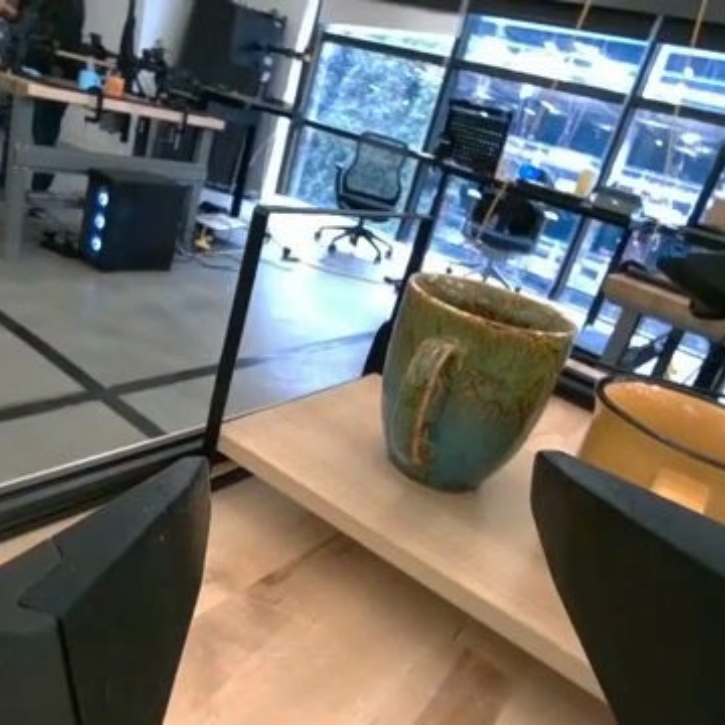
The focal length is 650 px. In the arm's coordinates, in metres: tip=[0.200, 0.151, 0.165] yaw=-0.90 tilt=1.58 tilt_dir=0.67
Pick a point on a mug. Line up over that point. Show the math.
Mug: at (478, 349)
Spot straight below the gripper: below the image
Error right in the image ≈ 0.085 m
Error up in the image ≈ 0.225 m
Image right, in the arm's axes = (cos(yaw), sin(yaw)) = (cos(-0.90), sin(-0.90)) = (0.622, -0.783)
Image up, in the arm's axes = (-sin(yaw), cos(yaw)) = (0.783, 0.622)
Move = error right · image right + error up · image up = 0.085 · (0.622, -0.783) + 0.225 · (0.783, 0.622) = (0.229, 0.073) m
Goal = tip + move = (0.200, 0.151) + (0.229, 0.073) = (0.429, 0.224) m
Length of the move = √(0.229² + 0.073²) = 0.240 m
Lined up before moving (within 0.02 m)? 0.240 ≥ 0.02, so no
